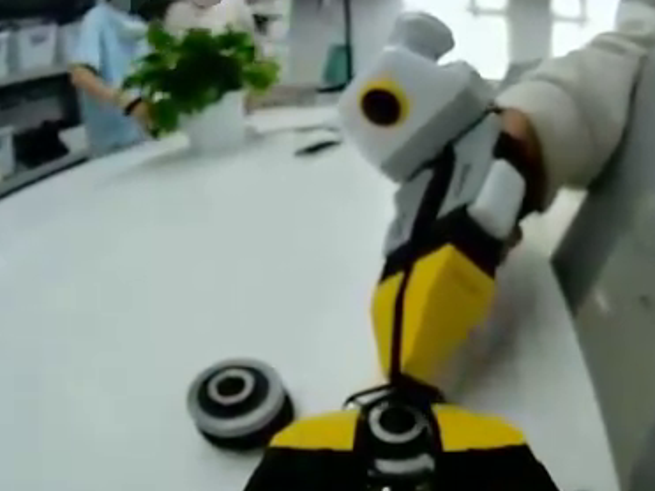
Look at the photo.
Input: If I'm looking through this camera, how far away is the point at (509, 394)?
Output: About 0.144 m
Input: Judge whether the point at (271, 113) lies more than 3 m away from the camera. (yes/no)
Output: No
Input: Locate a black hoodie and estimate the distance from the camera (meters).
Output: The camera can't see the black hoodie from here.
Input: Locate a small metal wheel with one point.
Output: (398, 424)
